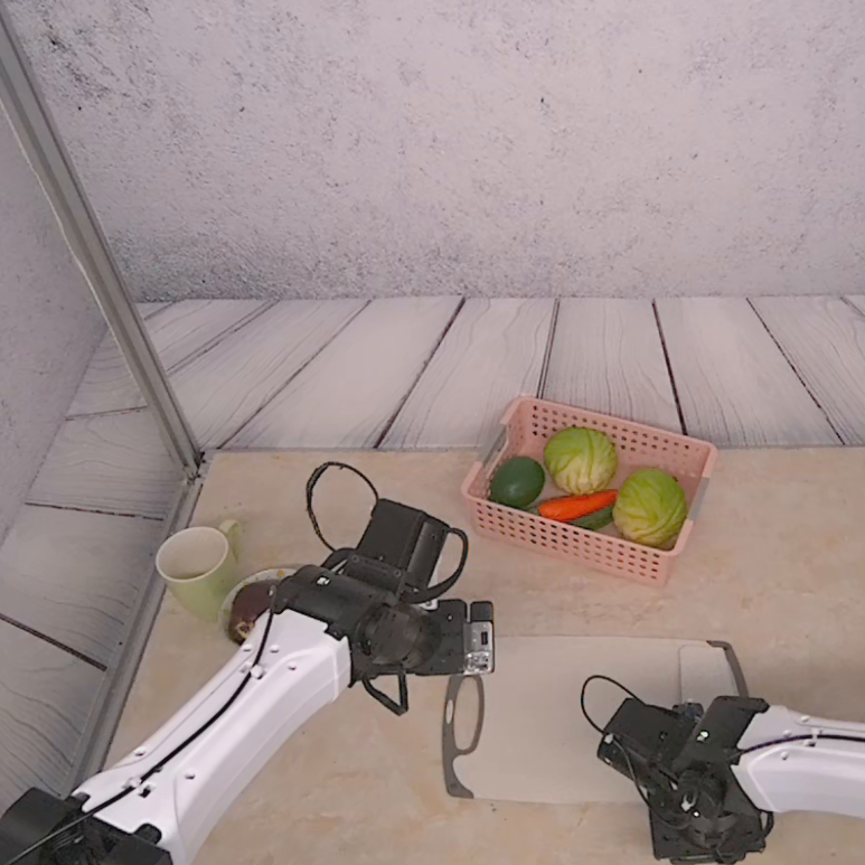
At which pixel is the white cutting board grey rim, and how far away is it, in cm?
(561, 693), 75.0 cm
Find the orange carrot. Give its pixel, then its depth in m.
(563, 510), 1.129 m
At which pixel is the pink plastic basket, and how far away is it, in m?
(529, 424), 1.221 m
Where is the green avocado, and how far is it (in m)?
(516, 480), 1.144 m
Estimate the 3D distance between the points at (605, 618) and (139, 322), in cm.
71.1
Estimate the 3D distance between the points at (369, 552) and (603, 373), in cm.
59.5
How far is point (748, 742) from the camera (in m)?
0.613
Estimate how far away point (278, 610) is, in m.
0.580
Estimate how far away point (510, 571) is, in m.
1.102
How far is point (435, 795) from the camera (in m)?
0.906
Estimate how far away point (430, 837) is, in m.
0.880
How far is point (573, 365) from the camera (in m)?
1.158
